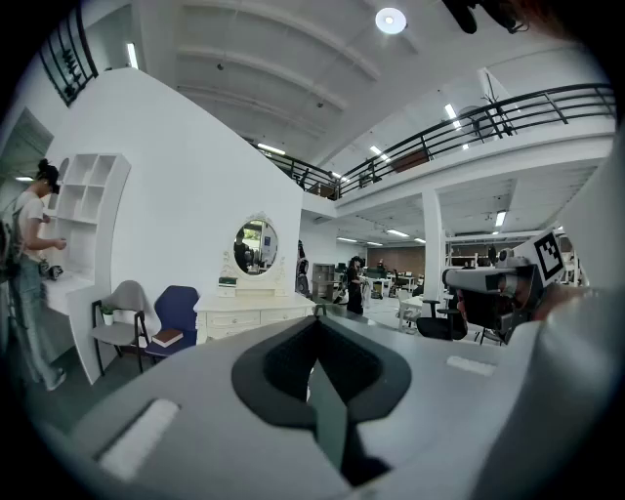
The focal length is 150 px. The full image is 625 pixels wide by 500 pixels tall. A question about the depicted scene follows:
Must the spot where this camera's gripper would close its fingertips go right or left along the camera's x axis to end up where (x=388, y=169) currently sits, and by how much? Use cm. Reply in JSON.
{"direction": "right", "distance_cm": 170.1}

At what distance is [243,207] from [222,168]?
477 mm

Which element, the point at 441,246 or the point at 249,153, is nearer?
the point at 249,153

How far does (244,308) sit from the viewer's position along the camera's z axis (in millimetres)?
994

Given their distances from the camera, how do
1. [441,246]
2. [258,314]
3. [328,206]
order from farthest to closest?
[328,206], [441,246], [258,314]

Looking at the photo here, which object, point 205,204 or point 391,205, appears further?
point 391,205

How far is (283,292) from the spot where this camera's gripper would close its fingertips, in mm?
1415

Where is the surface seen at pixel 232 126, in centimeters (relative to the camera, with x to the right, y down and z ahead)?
(-294.3, -444.8, 407.5)

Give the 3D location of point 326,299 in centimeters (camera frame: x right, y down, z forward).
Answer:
(44.6, 175.4, 485.9)

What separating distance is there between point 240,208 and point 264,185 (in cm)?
37.0

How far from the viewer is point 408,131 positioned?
3.223 m

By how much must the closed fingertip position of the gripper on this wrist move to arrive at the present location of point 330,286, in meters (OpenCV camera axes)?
(0.585, 1.298, 4.919)

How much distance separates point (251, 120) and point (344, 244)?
19.089 ft

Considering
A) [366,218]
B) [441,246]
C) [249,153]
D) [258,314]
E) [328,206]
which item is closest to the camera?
[258,314]

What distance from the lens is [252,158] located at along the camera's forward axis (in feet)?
4.645

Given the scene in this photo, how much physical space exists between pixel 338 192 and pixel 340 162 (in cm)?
187.9

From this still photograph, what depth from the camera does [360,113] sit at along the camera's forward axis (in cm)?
318.3

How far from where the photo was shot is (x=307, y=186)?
12.579 feet

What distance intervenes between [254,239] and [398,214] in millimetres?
4045

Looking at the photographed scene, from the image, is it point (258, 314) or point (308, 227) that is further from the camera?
point (308, 227)

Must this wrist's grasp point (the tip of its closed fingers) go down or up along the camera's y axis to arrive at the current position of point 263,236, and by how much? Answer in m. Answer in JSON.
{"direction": "up", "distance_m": 0.169}

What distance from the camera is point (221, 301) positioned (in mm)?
1036

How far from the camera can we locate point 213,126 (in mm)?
1167

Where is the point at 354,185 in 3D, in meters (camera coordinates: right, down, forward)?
(1.111, -1.694, 3.709)

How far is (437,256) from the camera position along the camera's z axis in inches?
70.19

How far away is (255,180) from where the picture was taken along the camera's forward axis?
1431mm

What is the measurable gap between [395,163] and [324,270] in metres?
3.845
